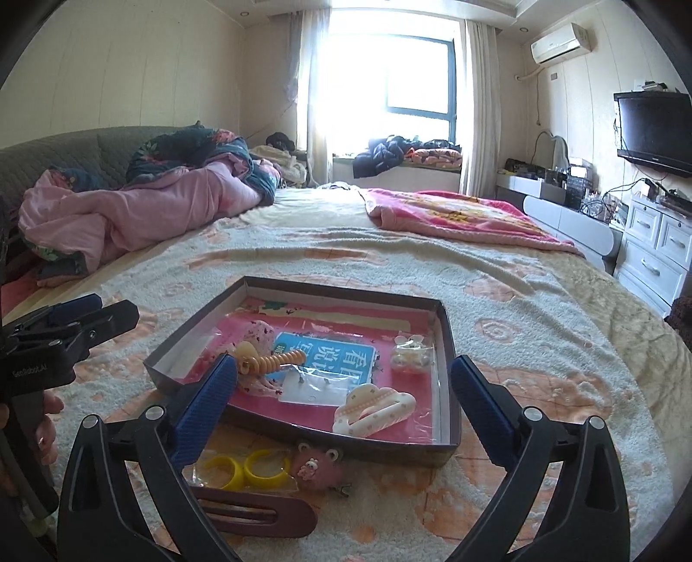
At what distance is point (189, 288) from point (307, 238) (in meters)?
0.340

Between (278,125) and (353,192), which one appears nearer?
(353,192)

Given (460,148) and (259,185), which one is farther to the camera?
(460,148)

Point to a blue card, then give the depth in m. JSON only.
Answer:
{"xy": [332, 349], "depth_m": 0.305}

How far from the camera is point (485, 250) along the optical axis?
0.645 meters

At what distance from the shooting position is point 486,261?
519 millimetres

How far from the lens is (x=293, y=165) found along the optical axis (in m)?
2.190

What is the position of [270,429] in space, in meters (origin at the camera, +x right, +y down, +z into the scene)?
(-0.057, 0.114, 0.182)

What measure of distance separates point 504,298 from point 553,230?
172.0 centimetres

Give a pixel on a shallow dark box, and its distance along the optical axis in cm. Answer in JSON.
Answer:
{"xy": [346, 295], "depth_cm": 37.8}

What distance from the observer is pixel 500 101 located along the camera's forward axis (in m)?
2.016

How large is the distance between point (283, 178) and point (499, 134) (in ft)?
7.558

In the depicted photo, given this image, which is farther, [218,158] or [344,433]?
[218,158]

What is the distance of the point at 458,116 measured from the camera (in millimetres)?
2590

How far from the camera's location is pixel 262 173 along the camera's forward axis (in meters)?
1.226

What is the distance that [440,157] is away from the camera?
2.488 metres

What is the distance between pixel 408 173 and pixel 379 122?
91.7 centimetres

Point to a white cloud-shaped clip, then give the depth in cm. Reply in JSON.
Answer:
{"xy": [372, 410], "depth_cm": 20.0}

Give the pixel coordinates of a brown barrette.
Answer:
(260,512)

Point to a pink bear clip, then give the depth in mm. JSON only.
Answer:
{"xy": [315, 468], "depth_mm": 151}

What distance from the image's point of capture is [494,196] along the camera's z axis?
97.15 inches

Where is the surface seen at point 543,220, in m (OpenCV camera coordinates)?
(1.572, -0.497, 1.605)
